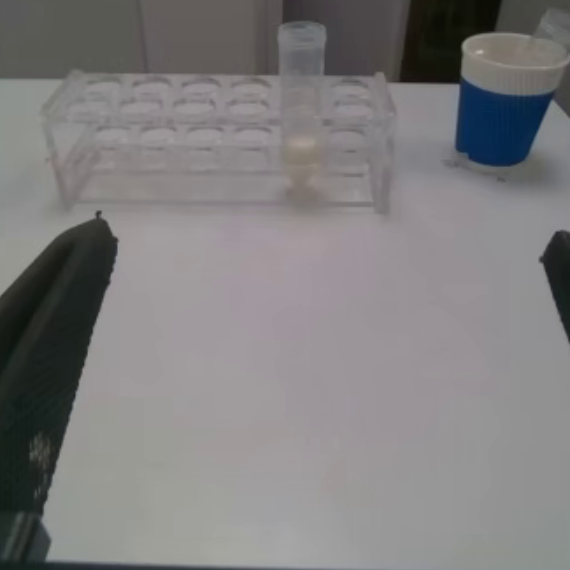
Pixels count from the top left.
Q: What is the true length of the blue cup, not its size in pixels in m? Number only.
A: 0.105
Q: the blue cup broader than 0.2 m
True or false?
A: False
